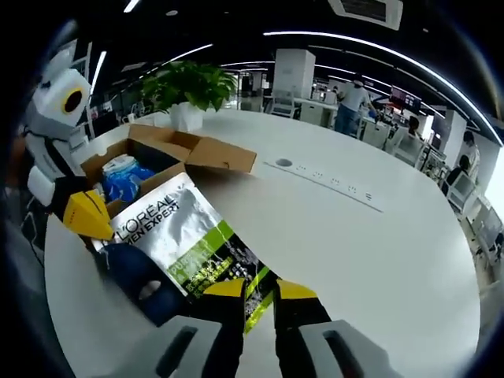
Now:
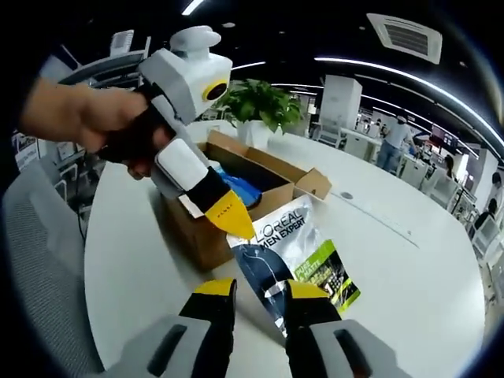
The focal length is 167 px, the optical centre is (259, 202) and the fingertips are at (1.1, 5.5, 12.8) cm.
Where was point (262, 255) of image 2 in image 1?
[123, 255]
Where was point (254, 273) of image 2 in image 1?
[117, 276]
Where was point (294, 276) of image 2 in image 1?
[168, 274]
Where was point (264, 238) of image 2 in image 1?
[129, 234]
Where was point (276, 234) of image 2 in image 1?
[141, 227]
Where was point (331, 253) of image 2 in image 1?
[228, 237]
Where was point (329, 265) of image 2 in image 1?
[229, 253]
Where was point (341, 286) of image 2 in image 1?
[255, 277]
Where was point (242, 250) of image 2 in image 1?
[104, 252]
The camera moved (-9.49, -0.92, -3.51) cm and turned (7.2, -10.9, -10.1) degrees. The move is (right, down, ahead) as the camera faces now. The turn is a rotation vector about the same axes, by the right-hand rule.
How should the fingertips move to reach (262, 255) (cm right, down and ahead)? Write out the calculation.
Match in image 1: (123, 255)
Lens distortion: too large to triangulate
Estimated depth ≈ 14.5 cm
Right of the camera ≈ 0.2 cm
Down from the camera ≈ 4.8 cm
From the fingertips = (right, down, depth) - fingertips = (0.2, 4.8, 14.5) - (1.1, 5.5, 12.8) = (-0.9, -0.7, 1.7) cm
Between the fingers? no
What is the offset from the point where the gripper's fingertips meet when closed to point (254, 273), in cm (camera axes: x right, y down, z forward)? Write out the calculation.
Match in image 1: (117, 276)
Lens distortion: too large to triangulate
Estimated depth ≈ 13.7 cm
Right of the camera ≈ -0.4 cm
Down from the camera ≈ 6.3 cm
From the fingertips = (right, down, depth) - fingertips = (-0.4, 6.3, 13.7) - (1.1, 5.5, 12.8) = (-1.5, 0.8, 0.9) cm
Between the fingers? maybe
